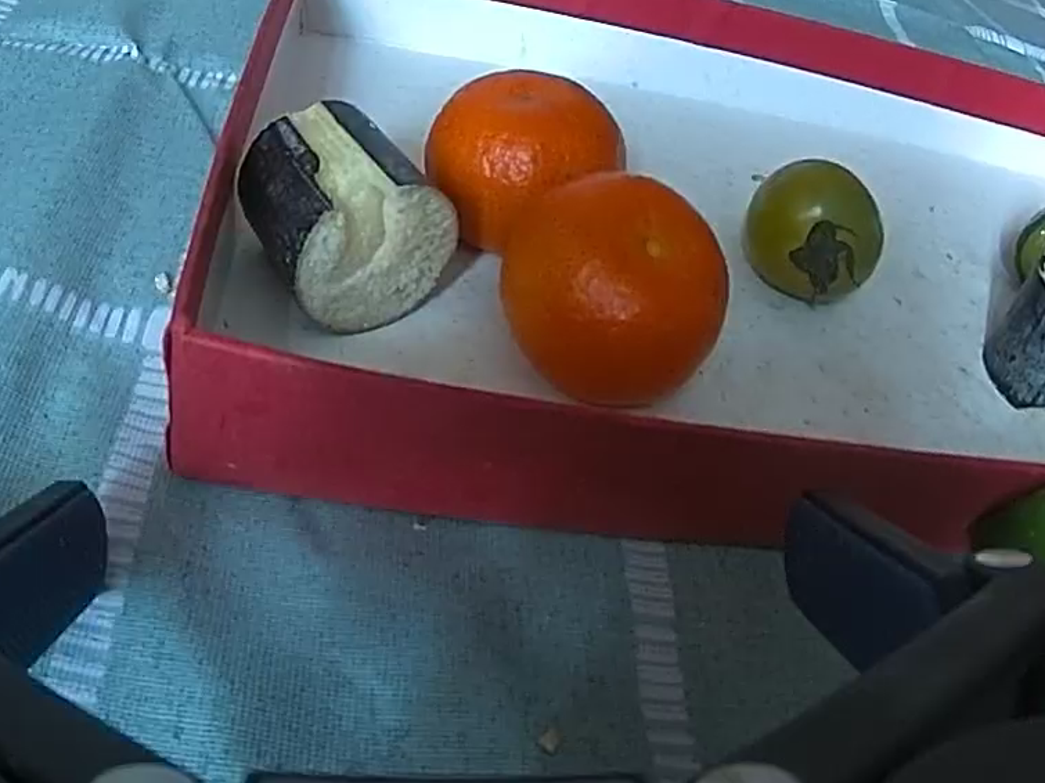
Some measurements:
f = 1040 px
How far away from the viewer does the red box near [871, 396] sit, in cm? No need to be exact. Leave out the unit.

22

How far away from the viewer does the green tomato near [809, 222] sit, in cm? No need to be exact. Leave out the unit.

23

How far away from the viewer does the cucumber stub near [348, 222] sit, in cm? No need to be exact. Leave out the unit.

19

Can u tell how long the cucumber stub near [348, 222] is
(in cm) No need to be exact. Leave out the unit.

5

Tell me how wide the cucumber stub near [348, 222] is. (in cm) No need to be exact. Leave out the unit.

3

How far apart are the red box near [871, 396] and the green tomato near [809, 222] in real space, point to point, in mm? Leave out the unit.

43

